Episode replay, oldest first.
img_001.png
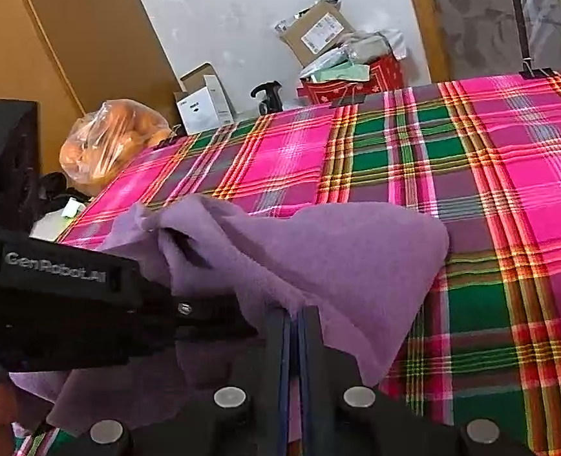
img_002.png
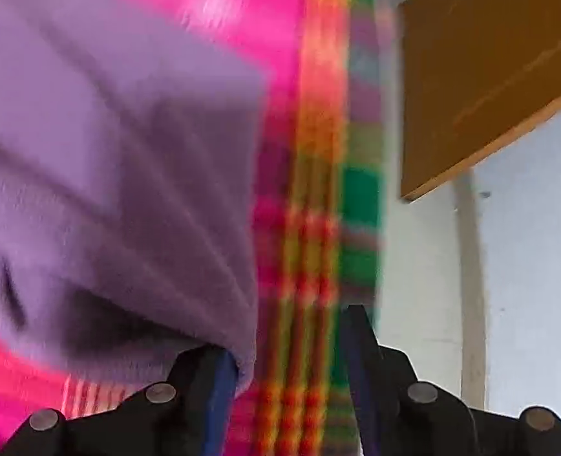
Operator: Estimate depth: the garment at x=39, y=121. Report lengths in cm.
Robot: 14.1
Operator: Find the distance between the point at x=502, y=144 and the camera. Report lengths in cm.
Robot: 87.2
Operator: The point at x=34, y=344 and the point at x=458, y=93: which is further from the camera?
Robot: point at x=458, y=93
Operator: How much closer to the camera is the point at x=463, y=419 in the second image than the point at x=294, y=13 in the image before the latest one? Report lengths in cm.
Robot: 119.1
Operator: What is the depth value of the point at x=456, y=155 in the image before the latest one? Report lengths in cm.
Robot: 34.1
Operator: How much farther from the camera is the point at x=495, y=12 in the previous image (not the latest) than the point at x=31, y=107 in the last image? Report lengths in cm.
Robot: 113.1
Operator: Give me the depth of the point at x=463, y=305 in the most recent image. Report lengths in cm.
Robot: 116.4
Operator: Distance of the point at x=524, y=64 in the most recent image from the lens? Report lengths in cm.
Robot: 80.4
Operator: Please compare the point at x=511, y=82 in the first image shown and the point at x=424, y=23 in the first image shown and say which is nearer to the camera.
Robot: point at x=511, y=82 in the first image shown
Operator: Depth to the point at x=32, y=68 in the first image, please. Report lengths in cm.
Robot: 93.4
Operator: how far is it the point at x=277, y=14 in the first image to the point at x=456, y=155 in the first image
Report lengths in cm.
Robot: 117.2
